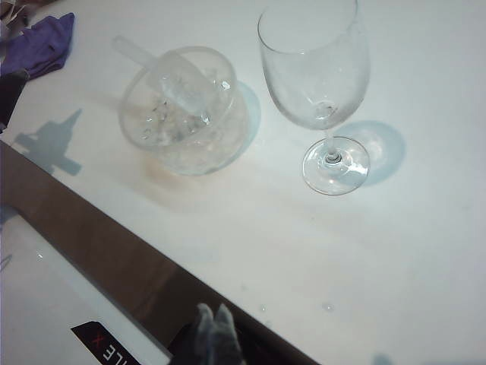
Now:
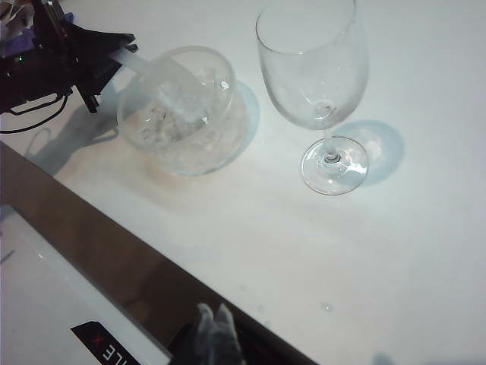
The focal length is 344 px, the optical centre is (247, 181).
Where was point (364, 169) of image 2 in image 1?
[365, 170]
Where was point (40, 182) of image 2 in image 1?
[40, 182]
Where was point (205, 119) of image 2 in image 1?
[206, 119]
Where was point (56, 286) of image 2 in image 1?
[56, 285]
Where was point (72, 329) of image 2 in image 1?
[72, 329]
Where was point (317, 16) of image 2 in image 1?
[319, 16]
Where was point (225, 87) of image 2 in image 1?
[227, 87]
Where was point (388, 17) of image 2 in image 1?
[389, 18]
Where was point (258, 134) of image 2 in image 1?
[259, 134]
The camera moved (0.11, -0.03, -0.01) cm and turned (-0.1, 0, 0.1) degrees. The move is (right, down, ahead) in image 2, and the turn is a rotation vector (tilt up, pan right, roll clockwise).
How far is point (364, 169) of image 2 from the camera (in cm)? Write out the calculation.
In image 1: (365, 170)
Lens distortion: small
Without the rotation = (365, 170) rotated by (0.1, 0, -0.1) degrees = (365, 169)
Disparity in x = 365 − 364 = 1 px, too small to triangulate
Depth ≈ 37.3 cm
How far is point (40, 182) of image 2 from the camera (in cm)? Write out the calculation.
In image 1: (40, 182)
Lens distortion: small
Without the rotation = (40, 182) rotated by (0.1, 0, -0.1) degrees = (40, 182)
Disparity in x = 40 − 40 = 0 px, too small to triangulate
Depth ≈ 53.2 cm
